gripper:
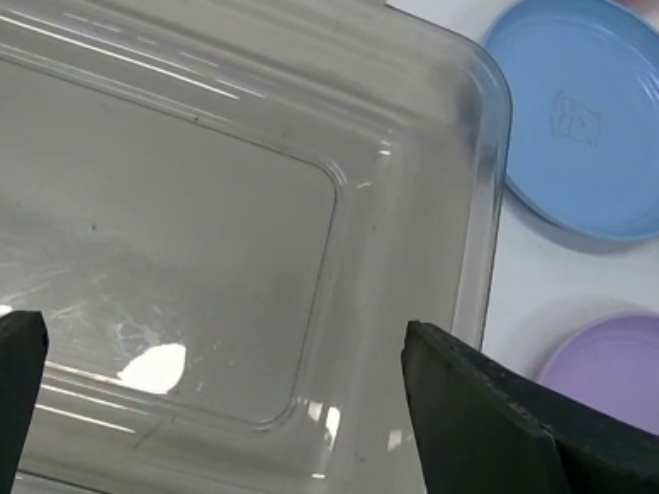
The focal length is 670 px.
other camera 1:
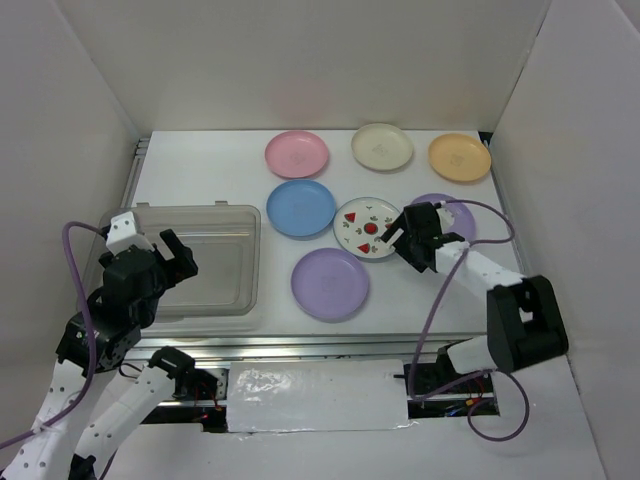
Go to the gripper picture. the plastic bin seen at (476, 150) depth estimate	0.398 m
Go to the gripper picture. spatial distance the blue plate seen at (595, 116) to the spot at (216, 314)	0.332 m
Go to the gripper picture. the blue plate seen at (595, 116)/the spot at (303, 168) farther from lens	the blue plate seen at (595, 116)
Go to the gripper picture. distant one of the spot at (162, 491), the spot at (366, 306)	the spot at (366, 306)
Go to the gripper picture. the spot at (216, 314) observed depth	0.399 m
